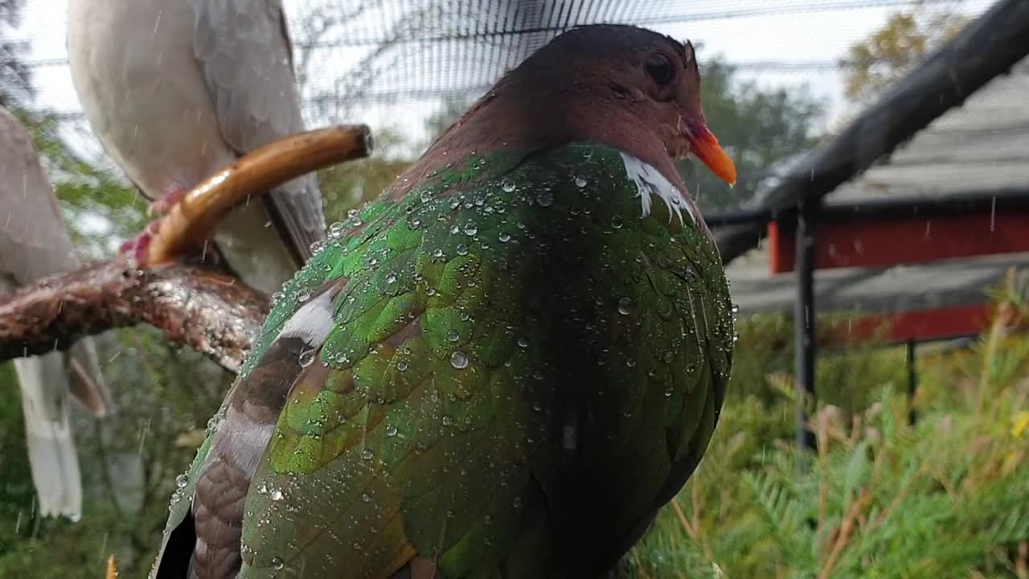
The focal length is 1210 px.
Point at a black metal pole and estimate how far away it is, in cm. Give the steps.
Pixel: (805, 319)
Edges: (801, 449), (808, 202)
Size in pixels = sqrt((808 - 801)^2 + (449 - 202)^2) = 247 px
Physical size: about 90.0 cm
Distance = focal length * physical size / size in pixels = 1210 * 90.0 / 247 = 440.9 cm
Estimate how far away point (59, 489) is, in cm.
349.5
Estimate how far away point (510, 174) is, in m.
1.675
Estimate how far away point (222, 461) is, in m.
1.614
